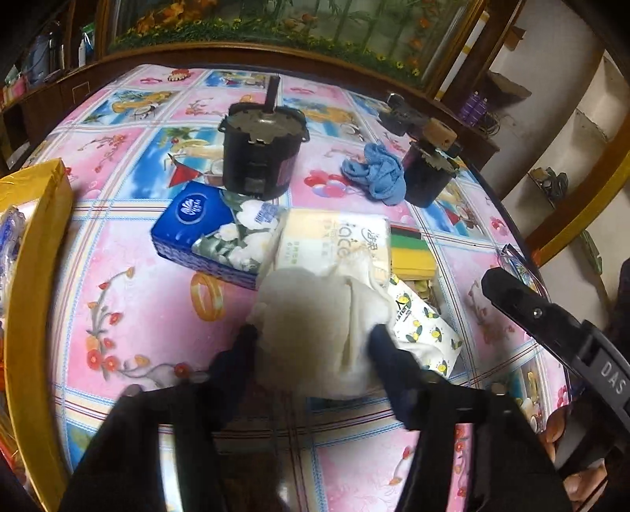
### Which has more distance from the camera: the spot at column 423, row 186 or the spot at column 439, row 210?
The spot at column 439, row 210, I'd say.

### Tell me how far into the scene the spot at column 267, row 84 sits, measured from the camera.
About 34.9 centimeters.

### Which is more close to camera, the spot at column 379, row 332 or the spot at column 341, row 120?
Looks like the spot at column 379, row 332.

### How far is the spot at column 244, row 154 from me, looking through this camera?
Close to 14.4 centimeters.

### What's the distance between the spot at column 339, row 385 and the spot at column 341, row 120?
That's roughly 35.9 centimeters.

### The spot at column 339, row 385 is how far from the camera?
Maybe 10.2 centimeters.

